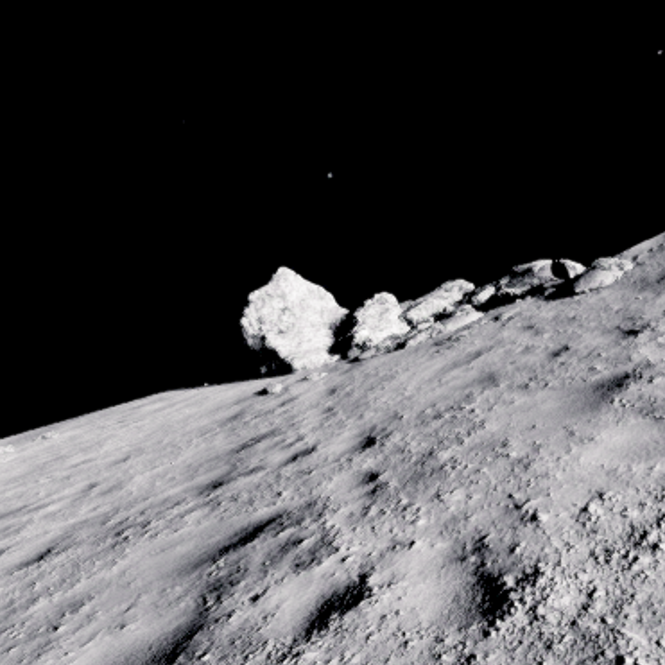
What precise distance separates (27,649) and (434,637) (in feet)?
11.1

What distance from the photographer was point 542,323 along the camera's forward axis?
35.6ft

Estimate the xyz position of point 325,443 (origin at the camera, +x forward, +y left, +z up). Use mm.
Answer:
(8305, 73, -1568)

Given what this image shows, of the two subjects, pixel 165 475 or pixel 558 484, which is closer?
pixel 558 484

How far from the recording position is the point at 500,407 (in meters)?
6.97

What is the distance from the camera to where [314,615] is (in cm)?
390

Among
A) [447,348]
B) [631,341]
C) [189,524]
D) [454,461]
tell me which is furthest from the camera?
[447,348]

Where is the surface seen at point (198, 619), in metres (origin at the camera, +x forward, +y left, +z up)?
(4.37, 0.95, -2.07)

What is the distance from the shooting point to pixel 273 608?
4.17 m

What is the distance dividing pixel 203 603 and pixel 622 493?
323 centimetres

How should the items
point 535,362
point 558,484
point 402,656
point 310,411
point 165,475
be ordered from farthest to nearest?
point 310,411 → point 165,475 → point 535,362 → point 558,484 → point 402,656

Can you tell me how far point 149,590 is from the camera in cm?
515

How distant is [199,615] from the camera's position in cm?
441

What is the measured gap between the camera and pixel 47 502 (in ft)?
31.9

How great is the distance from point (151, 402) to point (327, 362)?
220 inches

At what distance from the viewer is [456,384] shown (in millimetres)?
9003

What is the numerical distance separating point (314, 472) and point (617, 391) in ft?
11.8

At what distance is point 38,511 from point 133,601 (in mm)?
5196

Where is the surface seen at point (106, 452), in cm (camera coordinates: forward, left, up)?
(1229, 459, -244)

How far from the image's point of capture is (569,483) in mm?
4453

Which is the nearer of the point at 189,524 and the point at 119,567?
the point at 119,567

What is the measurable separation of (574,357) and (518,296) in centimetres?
683

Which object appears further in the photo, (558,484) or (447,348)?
(447,348)
